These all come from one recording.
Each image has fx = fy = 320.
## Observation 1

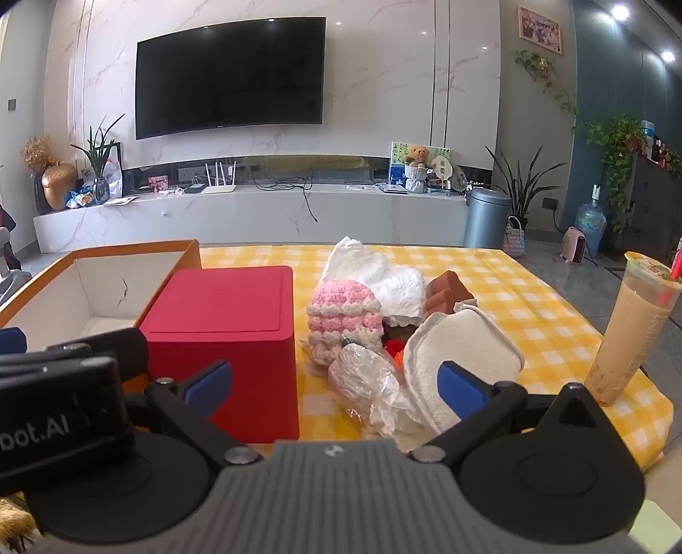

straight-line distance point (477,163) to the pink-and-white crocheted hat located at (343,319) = 1868 millimeters.
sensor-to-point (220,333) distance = 192 millimeters.
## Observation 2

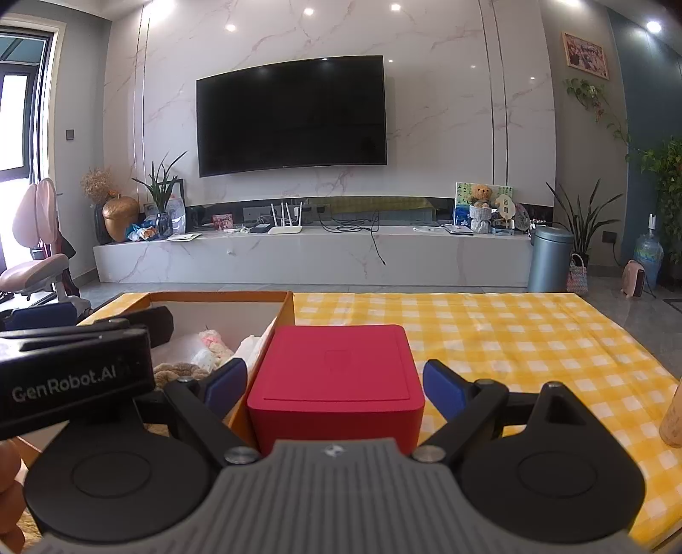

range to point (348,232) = 1676 millimeters.
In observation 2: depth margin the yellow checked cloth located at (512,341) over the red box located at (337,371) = 210 millimeters.
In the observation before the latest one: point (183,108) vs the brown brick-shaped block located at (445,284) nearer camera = The brown brick-shaped block located at (445,284).
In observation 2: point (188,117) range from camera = 1703 millimeters.
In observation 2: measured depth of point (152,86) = 1628 millimeters.
